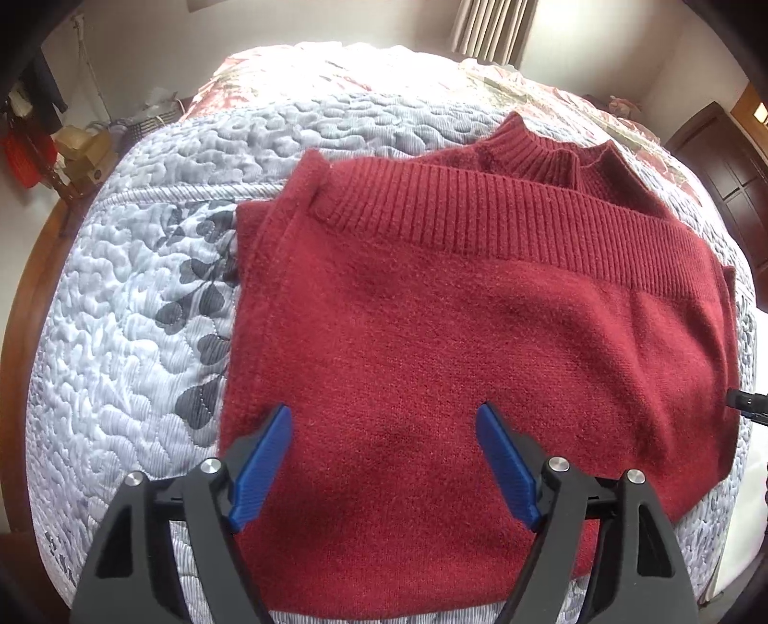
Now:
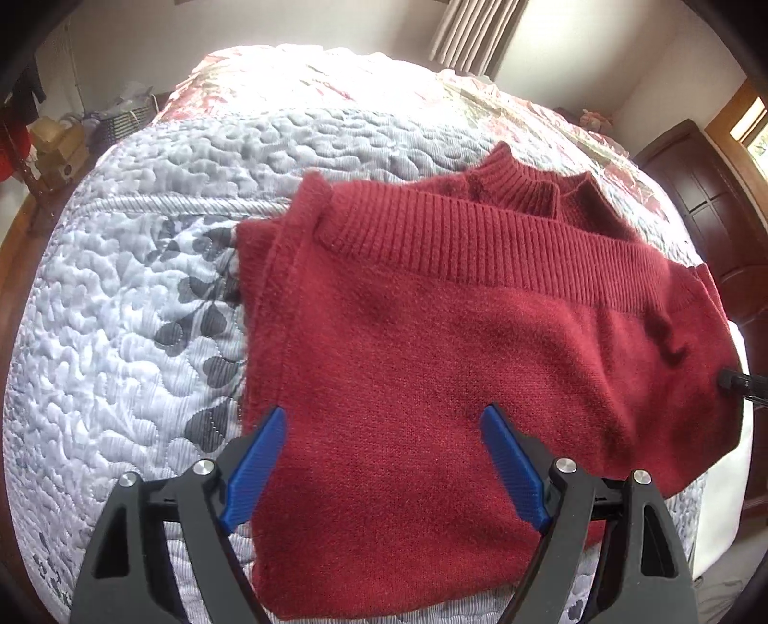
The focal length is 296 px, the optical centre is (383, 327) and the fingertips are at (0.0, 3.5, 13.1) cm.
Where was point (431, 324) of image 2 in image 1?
[433, 300]
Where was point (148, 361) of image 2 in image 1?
[148, 339]
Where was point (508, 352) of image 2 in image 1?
[522, 331]
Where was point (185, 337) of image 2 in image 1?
[184, 316]
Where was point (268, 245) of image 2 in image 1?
[262, 220]
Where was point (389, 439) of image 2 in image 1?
[379, 426]
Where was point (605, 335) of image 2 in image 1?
[637, 319]
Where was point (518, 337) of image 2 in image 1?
[533, 315]
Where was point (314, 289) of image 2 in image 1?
[305, 261]
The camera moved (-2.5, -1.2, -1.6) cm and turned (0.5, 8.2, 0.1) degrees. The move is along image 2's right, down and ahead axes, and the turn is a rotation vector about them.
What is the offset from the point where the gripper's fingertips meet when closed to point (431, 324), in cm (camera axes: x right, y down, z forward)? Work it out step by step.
Match in image 1: (433, 300)
Lens distortion: small
Without the rotation = (433, 300) rotated by (-0.5, -8.2, -0.1) degrees = (390, 303)
Parallax in x = 390 − 431 = -41 px
Pixels from centre = 390 − 383 = 7 px
Depth = (focal length × move right − pixels from centre × move ahead) ÷ parallax = (296 × (-2.5) − 7 × (-1.6)) ÷ (-41) = (-740 − (-11.2)) ÷ (-41) = -728.8 ÷ (-41) = 17.8 cm
Right of the camera = (x − centre x) × depth ÷ focal length = (431 − 383) × 17.8 ÷ 296 = 2.9 cm
Down from the camera = (y − centre y) × depth ÷ focal length = (324 − 327) × 17.8 ÷ 296 = -0.2 cm
From the fingertips = (right, down, depth) − fingertips = (2.9, -0.2, 17.8) − (0.0, 3.5, 13.1) = (2.9, -3.7, 4.7) cm
If I closed now, would that point be between the fingertips? no
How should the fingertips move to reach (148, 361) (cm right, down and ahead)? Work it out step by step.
Match in image 1: (148, 339)
Lens distortion: too large to triangulate
Depth ≈ 13.6 cm
Right of the camera ≈ -14.2 cm
Down from the camera ≈ 2.1 cm
From the fingertips = (right, down, depth) − fingertips = (-14.2, 2.1, 13.6) − (0.0, 3.5, 13.1) = (-14.2, -1.4, 0.5) cm
If I closed now, would that point be between the fingertips? no
